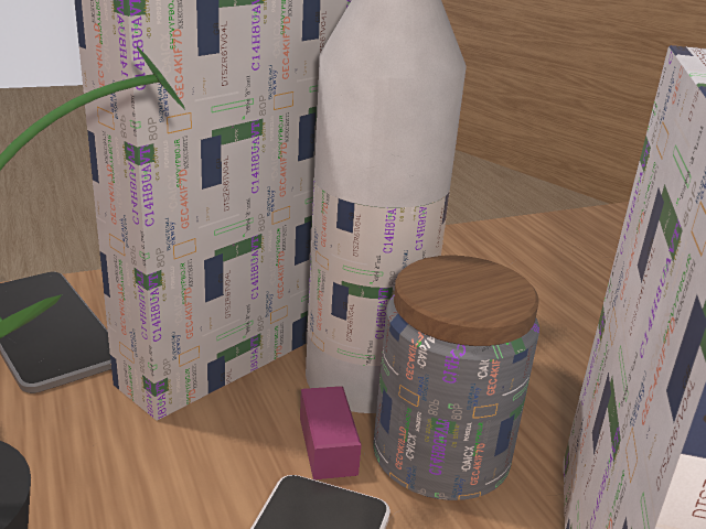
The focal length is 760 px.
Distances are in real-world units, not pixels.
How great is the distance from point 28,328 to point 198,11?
295mm

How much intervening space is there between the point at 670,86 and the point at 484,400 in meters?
0.186

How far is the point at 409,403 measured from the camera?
0.429m

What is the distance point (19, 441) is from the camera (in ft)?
1.568

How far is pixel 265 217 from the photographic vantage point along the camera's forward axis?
1.669ft

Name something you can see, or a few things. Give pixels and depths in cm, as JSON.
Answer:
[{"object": "phone", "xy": [53, 335], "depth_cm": 56.9}, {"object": "block", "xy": [329, 433], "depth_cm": 46.2}, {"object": "jar", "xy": [455, 375], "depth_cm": 40.8}]

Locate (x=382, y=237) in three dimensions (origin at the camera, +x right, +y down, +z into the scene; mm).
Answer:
(18, -16, 462)

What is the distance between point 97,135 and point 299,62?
132 millimetres

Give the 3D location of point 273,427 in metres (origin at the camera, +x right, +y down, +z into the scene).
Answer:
(-0.053, 0.108, 0.506)

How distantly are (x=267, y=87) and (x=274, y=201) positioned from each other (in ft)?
0.257

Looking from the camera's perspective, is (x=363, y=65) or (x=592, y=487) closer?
(x=592, y=487)

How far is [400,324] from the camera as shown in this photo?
16.66 inches

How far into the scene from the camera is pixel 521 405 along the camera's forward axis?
442mm

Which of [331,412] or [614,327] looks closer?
[614,327]

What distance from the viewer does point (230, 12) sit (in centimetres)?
42.7

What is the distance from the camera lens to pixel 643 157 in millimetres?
387

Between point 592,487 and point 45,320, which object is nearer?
point 592,487

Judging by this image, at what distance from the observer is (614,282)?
16.13 inches
